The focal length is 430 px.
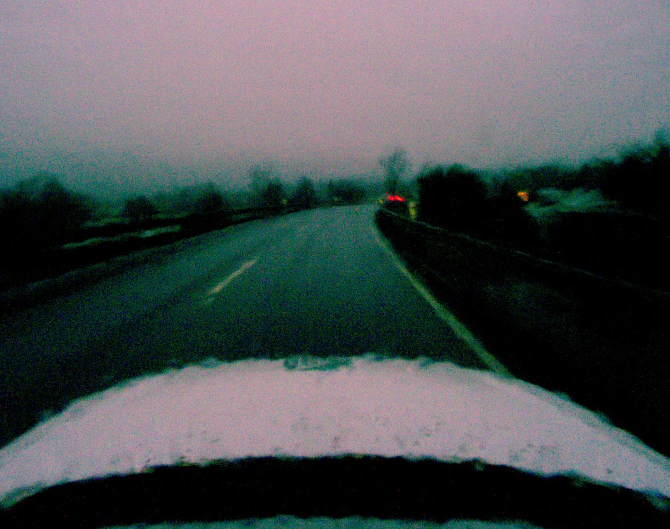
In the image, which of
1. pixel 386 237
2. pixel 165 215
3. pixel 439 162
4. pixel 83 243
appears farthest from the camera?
pixel 439 162

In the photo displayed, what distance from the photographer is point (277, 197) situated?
3652 cm

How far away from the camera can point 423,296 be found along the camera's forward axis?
22.2 ft

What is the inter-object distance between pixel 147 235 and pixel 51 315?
10802 millimetres

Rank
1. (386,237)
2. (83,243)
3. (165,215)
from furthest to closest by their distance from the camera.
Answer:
(386,237)
(165,215)
(83,243)

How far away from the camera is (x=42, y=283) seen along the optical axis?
7512mm

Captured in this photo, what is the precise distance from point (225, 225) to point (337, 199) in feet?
141

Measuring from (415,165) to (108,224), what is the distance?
908 cm

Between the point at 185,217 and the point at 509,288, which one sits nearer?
the point at 509,288

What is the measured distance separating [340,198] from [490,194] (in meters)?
25.5

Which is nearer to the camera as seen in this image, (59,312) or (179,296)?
(59,312)

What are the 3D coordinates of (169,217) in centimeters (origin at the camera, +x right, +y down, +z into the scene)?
(-582, -162, 1479)

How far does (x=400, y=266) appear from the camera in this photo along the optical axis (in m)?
9.42

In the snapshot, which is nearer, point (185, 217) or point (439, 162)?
point (185, 217)

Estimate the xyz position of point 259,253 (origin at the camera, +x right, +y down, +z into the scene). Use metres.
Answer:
(-1.84, -0.26, 10.52)

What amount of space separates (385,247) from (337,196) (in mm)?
49726

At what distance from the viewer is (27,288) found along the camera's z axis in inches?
275

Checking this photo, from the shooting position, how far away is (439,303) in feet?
21.1

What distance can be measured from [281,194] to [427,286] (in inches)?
1207

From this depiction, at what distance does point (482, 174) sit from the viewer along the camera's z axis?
45.4m

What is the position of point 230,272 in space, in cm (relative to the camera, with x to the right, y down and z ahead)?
(-197, 14, 819)

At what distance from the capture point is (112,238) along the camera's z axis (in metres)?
13.3

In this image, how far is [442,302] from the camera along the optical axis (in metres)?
6.30
